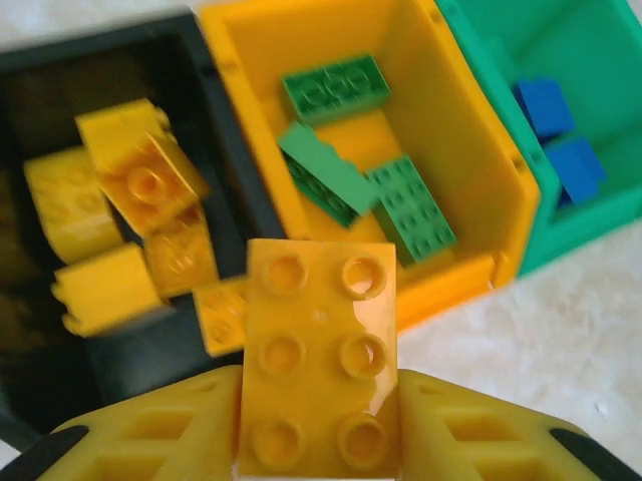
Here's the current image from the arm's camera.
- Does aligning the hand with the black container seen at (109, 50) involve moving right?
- nope
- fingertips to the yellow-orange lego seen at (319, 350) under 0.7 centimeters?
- nope
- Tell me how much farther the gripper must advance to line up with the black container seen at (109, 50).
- 0.122 meters
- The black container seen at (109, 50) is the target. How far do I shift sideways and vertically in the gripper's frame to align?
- left 0.092 meters; up 0.073 meters
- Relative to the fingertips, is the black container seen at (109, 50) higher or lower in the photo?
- higher
